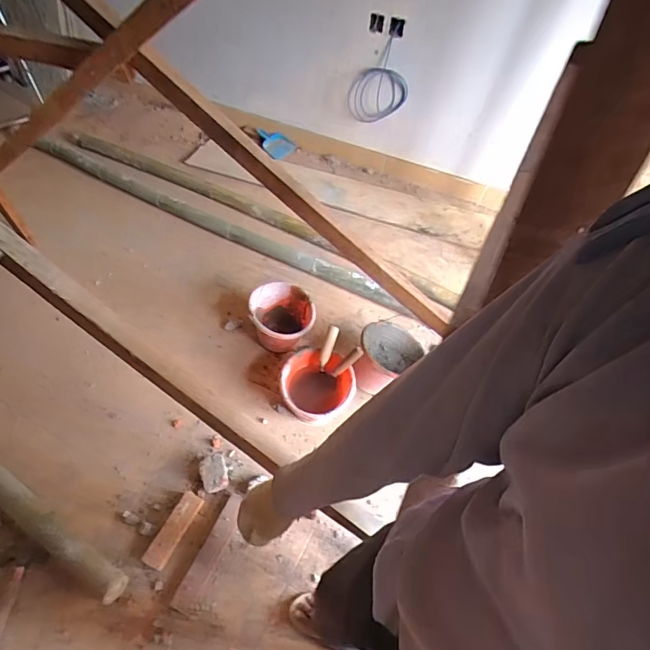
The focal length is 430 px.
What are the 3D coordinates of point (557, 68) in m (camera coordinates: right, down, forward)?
(0.878, -0.979, 1.858)

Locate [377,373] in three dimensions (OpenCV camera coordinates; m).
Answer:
(0.154, 0.152, 1.350)

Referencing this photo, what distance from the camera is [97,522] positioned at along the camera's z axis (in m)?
1.143

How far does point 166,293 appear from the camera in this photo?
170.7 cm

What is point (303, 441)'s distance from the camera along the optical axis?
1.381 m

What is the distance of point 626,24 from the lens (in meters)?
0.571

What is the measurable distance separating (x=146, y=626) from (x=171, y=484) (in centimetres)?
37.0

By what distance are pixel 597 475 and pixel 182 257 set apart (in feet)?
5.934

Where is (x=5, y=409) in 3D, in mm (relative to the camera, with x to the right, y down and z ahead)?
(-1052, 277, 1312)

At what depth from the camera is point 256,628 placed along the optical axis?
1.064 meters

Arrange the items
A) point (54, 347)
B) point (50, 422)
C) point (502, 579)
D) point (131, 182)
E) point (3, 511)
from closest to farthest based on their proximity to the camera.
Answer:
1. point (502, 579)
2. point (3, 511)
3. point (50, 422)
4. point (54, 347)
5. point (131, 182)

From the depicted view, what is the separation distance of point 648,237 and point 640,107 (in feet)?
0.414

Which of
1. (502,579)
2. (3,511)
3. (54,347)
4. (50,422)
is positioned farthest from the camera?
(54,347)

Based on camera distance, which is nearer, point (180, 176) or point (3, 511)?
point (3, 511)

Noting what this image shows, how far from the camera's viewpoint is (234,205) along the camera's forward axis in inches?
77.85

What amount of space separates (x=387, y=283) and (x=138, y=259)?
1.212 m

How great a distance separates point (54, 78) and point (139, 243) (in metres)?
1.138

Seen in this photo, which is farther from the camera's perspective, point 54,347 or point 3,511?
point 54,347

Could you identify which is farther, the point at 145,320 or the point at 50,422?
the point at 145,320

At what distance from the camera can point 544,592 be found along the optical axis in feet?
0.640

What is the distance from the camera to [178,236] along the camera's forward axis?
186.1 cm

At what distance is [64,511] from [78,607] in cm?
25.9

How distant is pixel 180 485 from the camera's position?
125.1 cm
